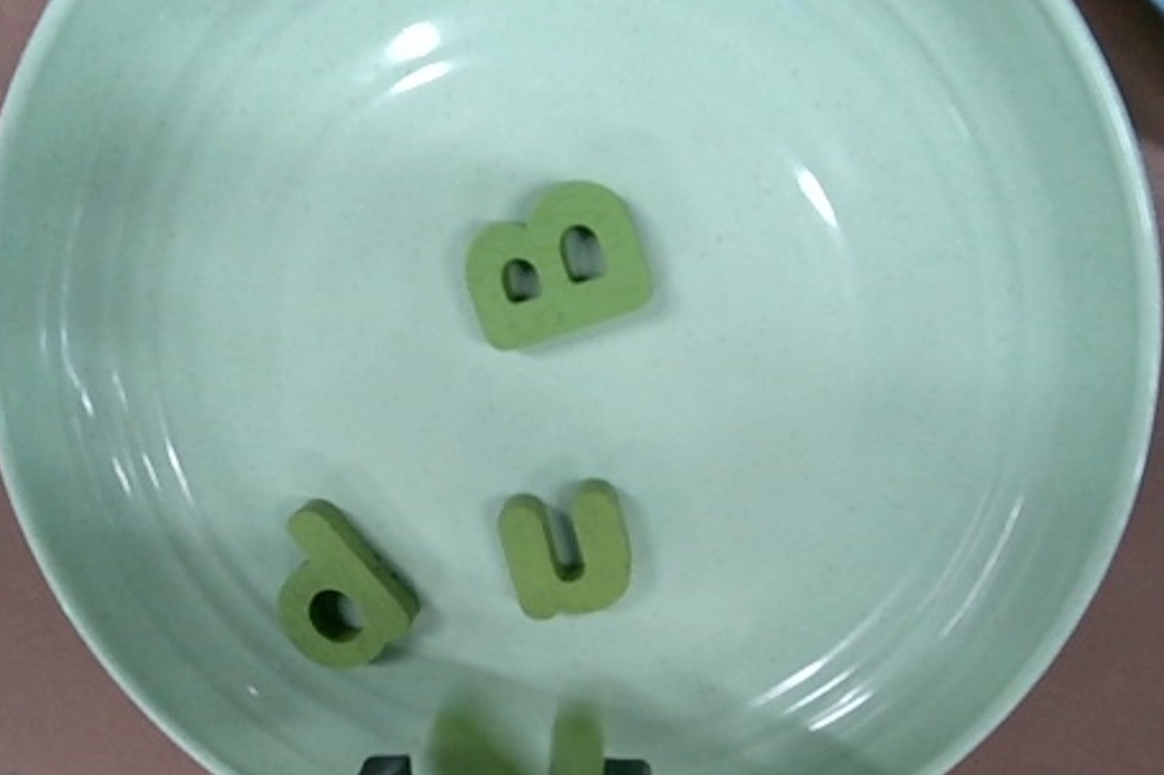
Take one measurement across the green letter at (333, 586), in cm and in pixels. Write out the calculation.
Real size: about 2.4 cm
Opposite edges: (287, 630), (374, 550)
Size in the image = sqrt((374 - 287)^2 + (630 - 550)^2) = 118 px
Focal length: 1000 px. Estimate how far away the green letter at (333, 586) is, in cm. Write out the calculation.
Distance from the camera = focal length * real size / size in the image = 1000 * 2.4 / 118 = 20.3 cm
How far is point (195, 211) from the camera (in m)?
0.18
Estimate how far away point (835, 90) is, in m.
0.17
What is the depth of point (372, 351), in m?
0.19
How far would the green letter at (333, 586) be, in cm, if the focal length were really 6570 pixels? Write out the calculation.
Distance from the camera = focal length * real size / size in the image = 6570 * 2.4 / 118 = 133.6 cm
